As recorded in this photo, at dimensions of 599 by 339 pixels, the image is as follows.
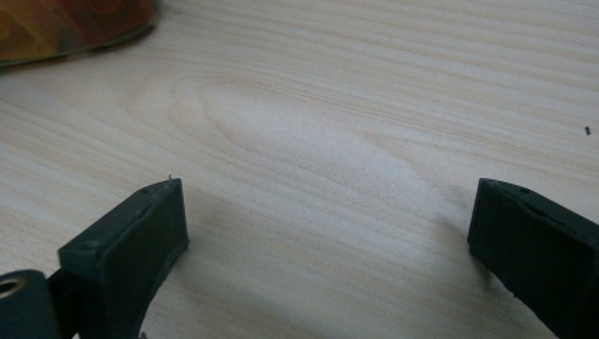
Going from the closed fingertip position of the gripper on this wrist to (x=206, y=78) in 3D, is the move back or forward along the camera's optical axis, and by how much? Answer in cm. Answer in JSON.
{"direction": "forward", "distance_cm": 1.9}

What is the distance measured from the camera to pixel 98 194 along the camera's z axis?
0.352ft

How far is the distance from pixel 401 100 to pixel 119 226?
107mm

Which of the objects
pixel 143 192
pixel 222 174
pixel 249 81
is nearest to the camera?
pixel 143 192

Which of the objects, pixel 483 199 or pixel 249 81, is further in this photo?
pixel 249 81

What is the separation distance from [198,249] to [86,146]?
63mm

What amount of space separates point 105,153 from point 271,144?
63 millimetres

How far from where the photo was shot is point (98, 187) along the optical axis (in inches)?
4.28

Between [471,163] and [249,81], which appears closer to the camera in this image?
[471,163]

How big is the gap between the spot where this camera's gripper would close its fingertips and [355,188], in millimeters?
12

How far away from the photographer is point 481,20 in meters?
0.146

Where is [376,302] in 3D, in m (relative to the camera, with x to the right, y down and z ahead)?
(0.023, 0.039, 0.089)

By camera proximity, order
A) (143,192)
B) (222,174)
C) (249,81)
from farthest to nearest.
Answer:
(249,81) → (222,174) → (143,192)

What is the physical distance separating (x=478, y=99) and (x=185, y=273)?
12.7cm

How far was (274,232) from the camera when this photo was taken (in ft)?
0.327

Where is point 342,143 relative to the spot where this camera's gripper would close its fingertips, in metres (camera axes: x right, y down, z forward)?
(0.008, -0.016, 0.003)

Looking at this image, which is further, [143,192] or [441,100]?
[441,100]

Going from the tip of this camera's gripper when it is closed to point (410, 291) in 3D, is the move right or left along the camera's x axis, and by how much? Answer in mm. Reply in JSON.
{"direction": "right", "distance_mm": 24}

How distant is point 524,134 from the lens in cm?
11.5

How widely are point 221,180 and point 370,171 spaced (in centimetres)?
5.3

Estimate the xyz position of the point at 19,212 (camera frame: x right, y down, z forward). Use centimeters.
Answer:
(-9.6, 1.5, 10.5)

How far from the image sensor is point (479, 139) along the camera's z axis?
115mm

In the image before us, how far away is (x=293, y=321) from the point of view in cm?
8.7

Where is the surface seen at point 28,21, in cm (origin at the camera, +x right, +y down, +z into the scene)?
(-10.6, -5.8, 12.0)

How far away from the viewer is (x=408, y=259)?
95 millimetres

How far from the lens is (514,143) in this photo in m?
0.114

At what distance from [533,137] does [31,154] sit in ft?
0.623
